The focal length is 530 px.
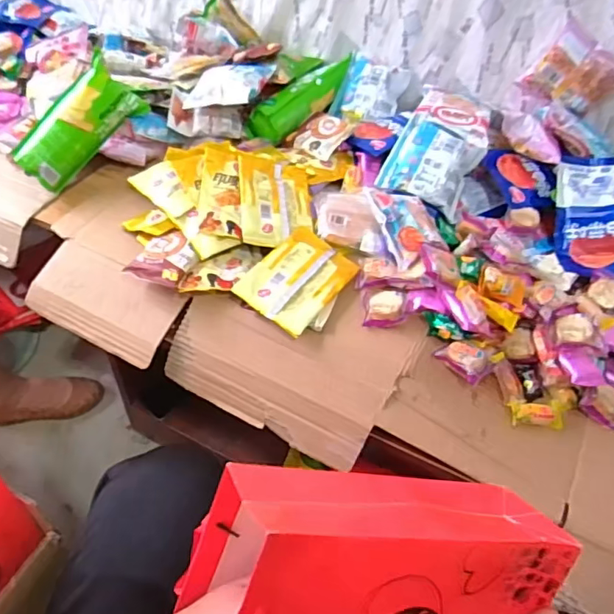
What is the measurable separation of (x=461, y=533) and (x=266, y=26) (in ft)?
2.957

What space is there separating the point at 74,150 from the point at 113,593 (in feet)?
2.034

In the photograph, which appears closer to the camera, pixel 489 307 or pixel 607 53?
pixel 489 307

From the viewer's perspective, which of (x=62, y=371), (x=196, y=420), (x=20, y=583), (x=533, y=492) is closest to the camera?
(x=20, y=583)

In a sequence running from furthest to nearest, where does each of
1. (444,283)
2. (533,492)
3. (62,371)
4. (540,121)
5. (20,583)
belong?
(62,371)
(540,121)
(444,283)
(533,492)
(20,583)

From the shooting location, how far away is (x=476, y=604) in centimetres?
37.6

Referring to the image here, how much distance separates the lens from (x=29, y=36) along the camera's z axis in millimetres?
1059

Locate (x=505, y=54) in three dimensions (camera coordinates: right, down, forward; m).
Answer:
(0.293, -0.374, 0.852)

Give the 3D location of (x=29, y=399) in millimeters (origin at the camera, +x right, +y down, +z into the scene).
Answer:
(-559, 186, 1001)

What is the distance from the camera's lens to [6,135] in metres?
0.810

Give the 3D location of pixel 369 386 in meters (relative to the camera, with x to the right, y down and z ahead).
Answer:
(0.071, 0.094, 0.618)

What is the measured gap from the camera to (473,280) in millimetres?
675

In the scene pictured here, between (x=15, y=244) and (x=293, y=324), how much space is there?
1.520 feet

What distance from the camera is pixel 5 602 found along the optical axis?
490 millimetres

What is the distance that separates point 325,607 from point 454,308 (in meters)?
0.417

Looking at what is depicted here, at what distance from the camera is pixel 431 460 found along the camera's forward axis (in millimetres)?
599

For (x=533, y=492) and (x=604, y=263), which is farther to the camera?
(x=604, y=263)

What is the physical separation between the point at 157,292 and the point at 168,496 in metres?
0.274

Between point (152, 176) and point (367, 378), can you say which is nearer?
point (367, 378)

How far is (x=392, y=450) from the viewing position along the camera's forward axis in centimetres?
62.1

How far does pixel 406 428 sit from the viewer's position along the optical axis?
605 millimetres

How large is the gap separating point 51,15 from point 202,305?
2.731 ft

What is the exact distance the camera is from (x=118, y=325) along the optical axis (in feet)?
2.190
